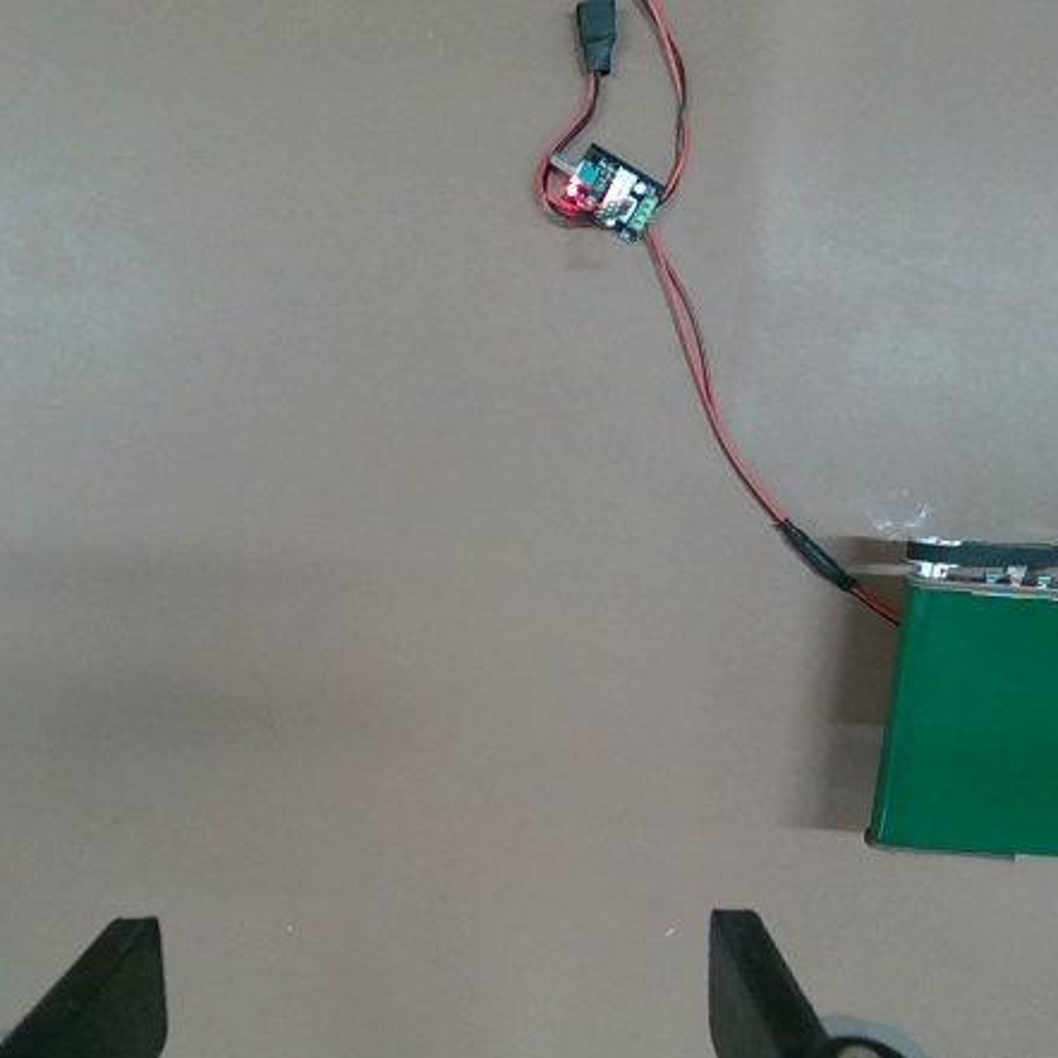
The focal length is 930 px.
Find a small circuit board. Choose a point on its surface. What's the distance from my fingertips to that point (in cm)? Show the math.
Where the fingertips would meet: pixel (442, 935), depth ≈ 16.4 cm
Small circuit board: pixel (606, 190), depth ≈ 52.1 cm
Ahead = object depth − fingertip depth = 52.1 − 16.4 = 35.7 cm
Right of the fingertips ≈ 7.0 cm
Down from the fingertips ≈ -28.5 cm
Total distance = √(ahead² + right² + down²) = √(35.7² + 7.0² + (-28.5)²) = 46.2 cm
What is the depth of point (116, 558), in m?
0.569
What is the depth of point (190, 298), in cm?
54.2
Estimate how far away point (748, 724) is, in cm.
58.6
